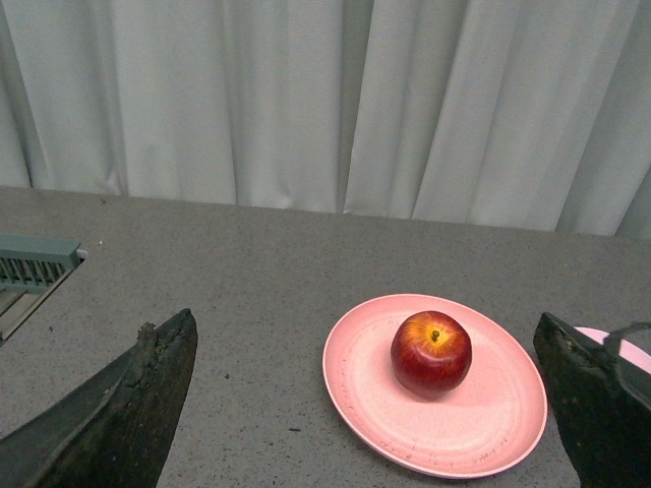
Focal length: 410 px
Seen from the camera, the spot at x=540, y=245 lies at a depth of 70.8 centimetres.
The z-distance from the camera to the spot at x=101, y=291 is 53.8 centimetres.
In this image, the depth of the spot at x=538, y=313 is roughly 55.0 centimetres.
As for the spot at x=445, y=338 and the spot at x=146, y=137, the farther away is the spot at x=146, y=137.
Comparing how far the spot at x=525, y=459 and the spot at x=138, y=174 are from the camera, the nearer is the spot at x=525, y=459.
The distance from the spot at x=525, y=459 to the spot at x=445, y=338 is 12.9 centimetres.
